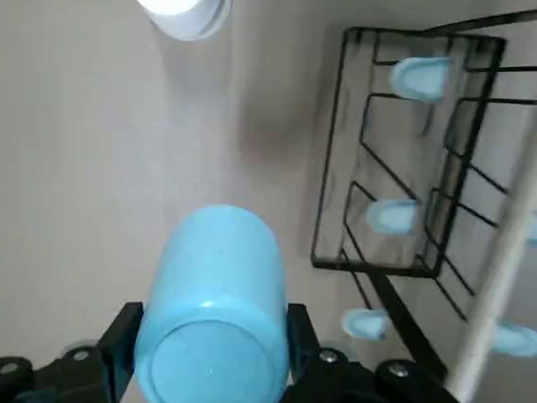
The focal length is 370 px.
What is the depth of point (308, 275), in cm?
39.3
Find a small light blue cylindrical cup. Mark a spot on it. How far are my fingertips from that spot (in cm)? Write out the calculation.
Where the fingertips would meet: pixel (216, 317), depth ≈ 15.6 cm
Small light blue cylindrical cup: pixel (212, 360), depth ≈ 12.7 cm
Ahead = object depth - fingertip depth = 12.7 - 15.6 = -2.9 cm
Right of the fingertips ≈ 0.0 cm
Down from the fingertips ≈ 0.6 cm
Distance = sqrt(ahead^2 + right^2 + down^2) = sqrt((-2.9)^2 + 0.0^2 + 0.6^2) = 3.0 cm
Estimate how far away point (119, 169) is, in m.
0.367
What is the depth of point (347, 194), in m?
0.362
